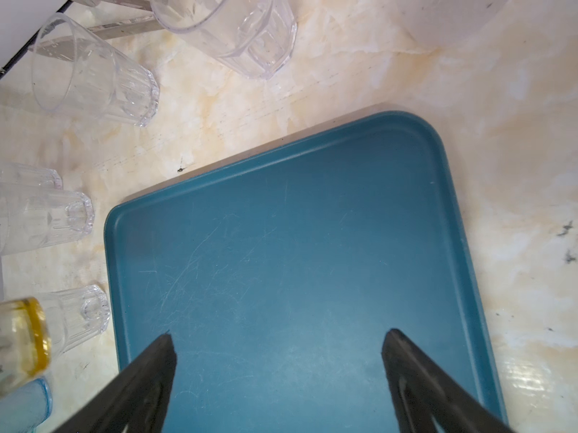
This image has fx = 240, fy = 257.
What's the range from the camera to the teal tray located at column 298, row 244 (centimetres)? 21.4 centimetres
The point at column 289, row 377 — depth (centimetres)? 22.1 centimetres
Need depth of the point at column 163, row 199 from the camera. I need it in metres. 0.281 metres
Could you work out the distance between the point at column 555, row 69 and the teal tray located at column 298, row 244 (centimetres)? 19.5 centimetres
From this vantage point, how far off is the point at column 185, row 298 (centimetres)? 27.0 centimetres
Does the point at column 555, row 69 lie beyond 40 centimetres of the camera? No
